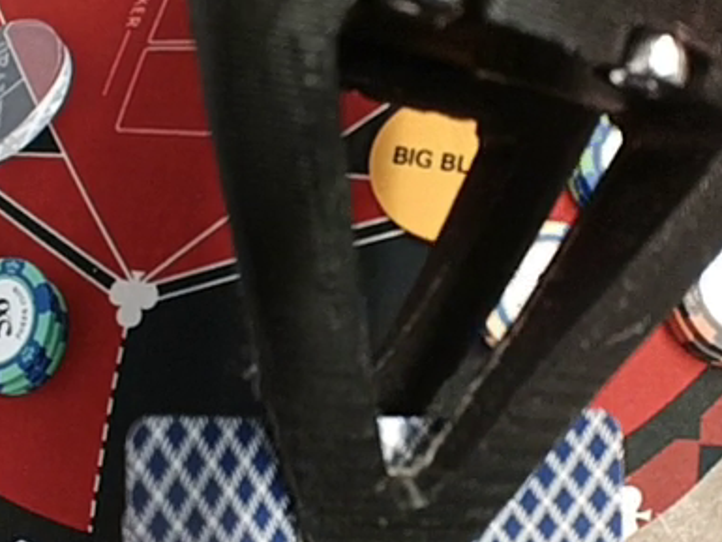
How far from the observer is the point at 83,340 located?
17.9 cm

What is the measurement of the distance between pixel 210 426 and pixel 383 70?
5.2 centimetres

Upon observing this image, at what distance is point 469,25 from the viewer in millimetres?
47

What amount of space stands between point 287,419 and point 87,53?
0.21 meters

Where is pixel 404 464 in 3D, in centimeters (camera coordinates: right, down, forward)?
(0.5, 2.1, 6.7)

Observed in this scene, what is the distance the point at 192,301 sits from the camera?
0.589 feet

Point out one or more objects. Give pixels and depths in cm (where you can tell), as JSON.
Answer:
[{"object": "round red-and-black mat", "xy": [62, 445], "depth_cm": 17.0}, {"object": "clear lettered disc", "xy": [2, 92]}, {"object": "orange disc", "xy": [419, 175], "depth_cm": 18.1}]

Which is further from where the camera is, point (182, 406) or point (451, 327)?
point (182, 406)

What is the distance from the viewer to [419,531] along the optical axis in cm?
6.3

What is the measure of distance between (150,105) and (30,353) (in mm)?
91

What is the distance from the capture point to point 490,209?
0.09 m

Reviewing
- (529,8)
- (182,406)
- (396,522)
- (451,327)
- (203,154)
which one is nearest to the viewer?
(529,8)

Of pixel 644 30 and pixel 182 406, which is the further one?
pixel 182 406

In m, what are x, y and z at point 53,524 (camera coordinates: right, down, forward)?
(-0.092, 0.074, 0.163)

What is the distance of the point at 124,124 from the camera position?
0.20 m

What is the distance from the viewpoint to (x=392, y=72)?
3.33 inches

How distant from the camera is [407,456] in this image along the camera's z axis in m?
0.07

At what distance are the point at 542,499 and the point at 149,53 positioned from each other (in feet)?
0.67
